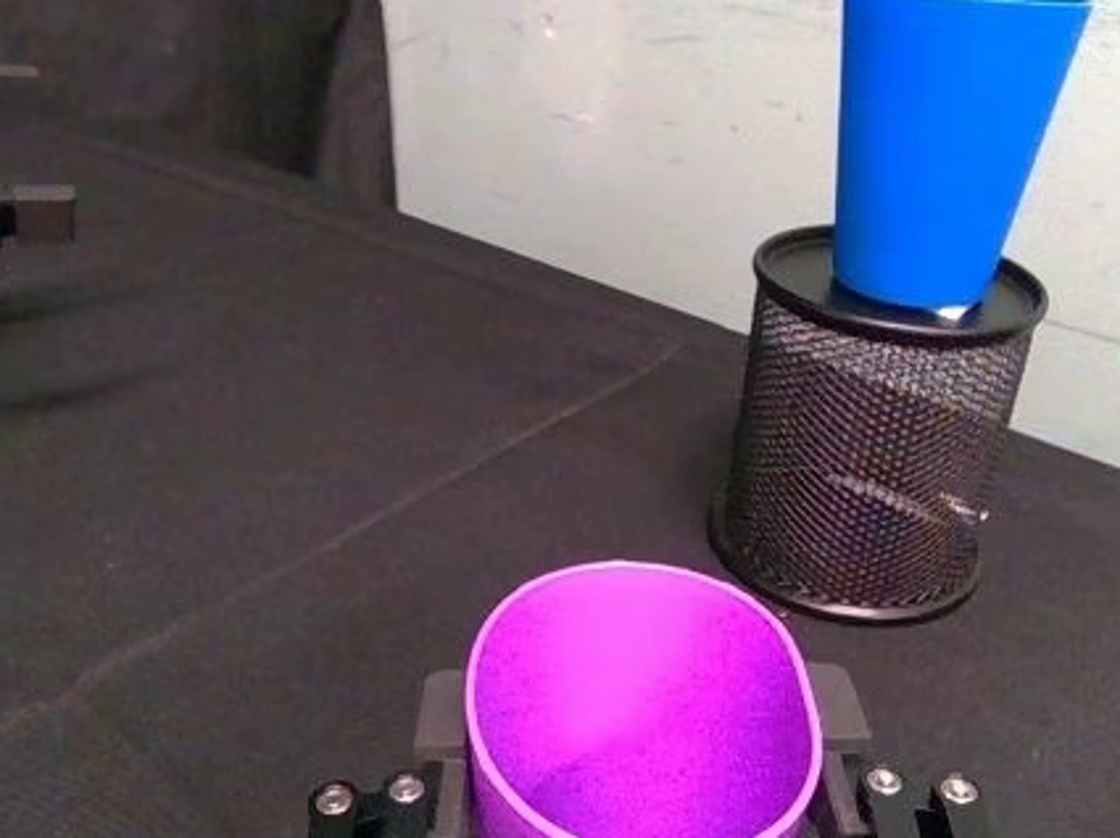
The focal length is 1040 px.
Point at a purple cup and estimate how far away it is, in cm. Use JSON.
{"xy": [641, 752], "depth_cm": 17.6}
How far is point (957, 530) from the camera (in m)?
0.31
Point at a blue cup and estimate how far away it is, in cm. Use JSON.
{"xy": [944, 143], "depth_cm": 26.2}
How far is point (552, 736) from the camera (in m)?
0.17
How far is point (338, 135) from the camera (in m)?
1.02
